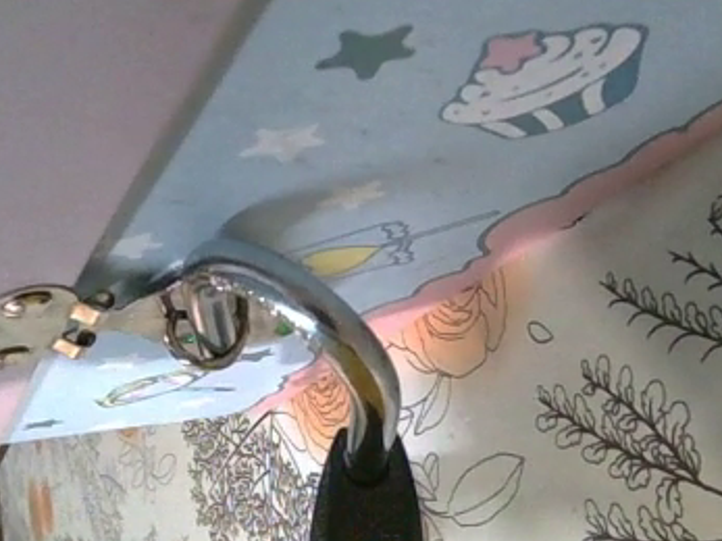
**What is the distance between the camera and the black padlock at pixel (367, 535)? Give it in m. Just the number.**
0.091

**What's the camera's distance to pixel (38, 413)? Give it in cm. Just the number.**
13.2

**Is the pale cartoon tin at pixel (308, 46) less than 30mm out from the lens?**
No

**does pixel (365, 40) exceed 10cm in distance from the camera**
No

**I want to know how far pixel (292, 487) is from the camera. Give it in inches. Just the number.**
6.9

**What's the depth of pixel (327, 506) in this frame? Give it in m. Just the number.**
0.094

